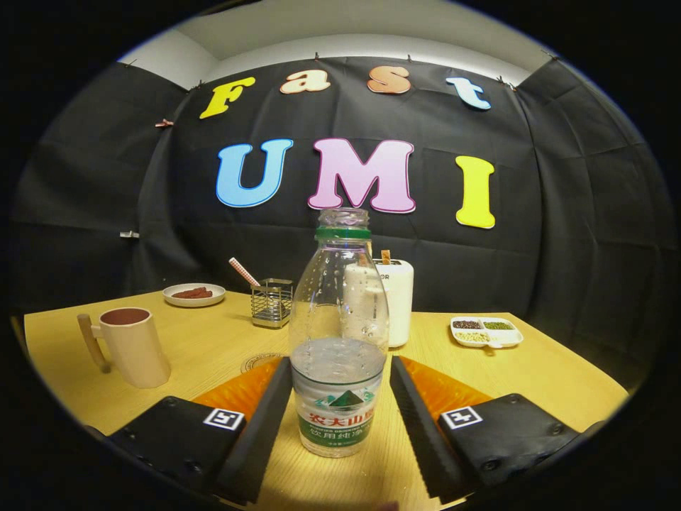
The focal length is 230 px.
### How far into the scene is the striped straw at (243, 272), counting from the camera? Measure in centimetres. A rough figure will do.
44 centimetres

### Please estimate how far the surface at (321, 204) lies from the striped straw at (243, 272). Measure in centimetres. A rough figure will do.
40 centimetres

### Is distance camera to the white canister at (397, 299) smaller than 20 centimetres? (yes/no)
no

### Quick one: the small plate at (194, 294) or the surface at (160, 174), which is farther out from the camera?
the surface at (160, 174)

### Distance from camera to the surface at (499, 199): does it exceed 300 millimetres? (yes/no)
yes

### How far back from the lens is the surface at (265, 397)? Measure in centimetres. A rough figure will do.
9 centimetres

